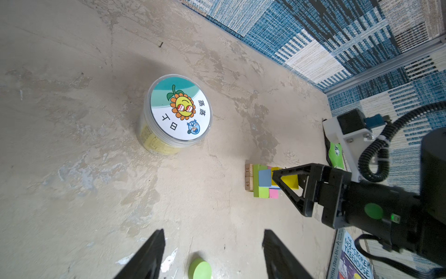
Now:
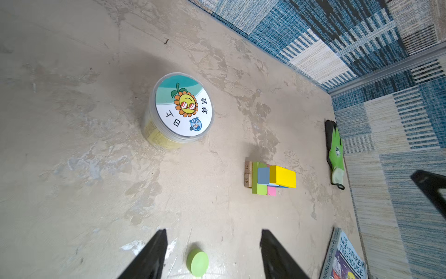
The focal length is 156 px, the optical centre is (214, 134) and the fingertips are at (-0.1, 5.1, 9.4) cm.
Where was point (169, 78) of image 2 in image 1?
[164, 79]
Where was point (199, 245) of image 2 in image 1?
[201, 254]
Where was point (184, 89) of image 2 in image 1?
[181, 91]
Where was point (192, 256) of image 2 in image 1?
[194, 266]
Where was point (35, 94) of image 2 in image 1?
[22, 102]
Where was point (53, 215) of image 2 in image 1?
[42, 230]
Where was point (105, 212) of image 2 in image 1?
[100, 224]
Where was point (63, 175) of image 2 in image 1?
[53, 187]
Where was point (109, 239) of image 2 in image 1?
[104, 253]
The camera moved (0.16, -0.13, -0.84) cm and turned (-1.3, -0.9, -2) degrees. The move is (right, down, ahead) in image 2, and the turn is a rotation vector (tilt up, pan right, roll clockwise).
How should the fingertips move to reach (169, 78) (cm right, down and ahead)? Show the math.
Match in image 1: (164, 79)
Lens distortion: small
Corrected for the turn = (164, 79) rotated by (1.3, 0.9, 2) degrees = (168, 74)
Parallax in y = 74 - 78 = -4 px, too small to triangulate
Estimated depth ≈ 19.1 cm
Right of the camera ≈ -5.5 cm
Down from the camera ≈ -6.5 cm
Offset = (right, down, depth) - fingertips = (-5.5, -6.5, 19.1) - (-0.1, 5.1, 9.4) = (-5.4, -11.6, 9.7) cm
Between the fingers? no
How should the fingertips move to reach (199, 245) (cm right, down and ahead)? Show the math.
Match in image 1: (201, 254)
Lens distortion: small
Corrected for the turn = (201, 254) rotated by (1.3, 0.9, 2) degrees = (200, 248)
Parallax in y = 248 - 245 = 3 px, too small to triangulate
Estimated depth ≈ 25.4 cm
Right of the camera ≈ -2.4 cm
Down from the camera ≈ 16.8 cm
Offset = (right, down, depth) - fingertips = (-2.4, 16.8, 25.4) - (-0.1, 5.1, 9.4) = (-2.3, 11.7, 16.0) cm
Between the fingers? no
